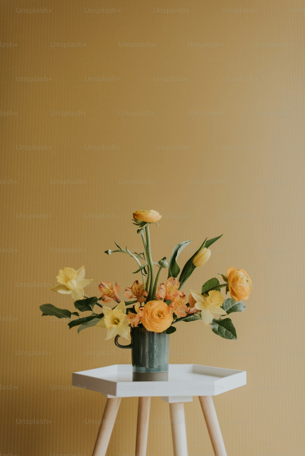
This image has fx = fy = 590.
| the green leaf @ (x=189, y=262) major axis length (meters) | 0.14 |
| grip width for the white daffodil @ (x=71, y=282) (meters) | 0.09 |
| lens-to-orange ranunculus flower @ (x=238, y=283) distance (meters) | 1.20 |
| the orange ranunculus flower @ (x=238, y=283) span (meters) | 0.07 |
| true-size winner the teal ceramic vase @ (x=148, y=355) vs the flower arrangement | flower arrangement |
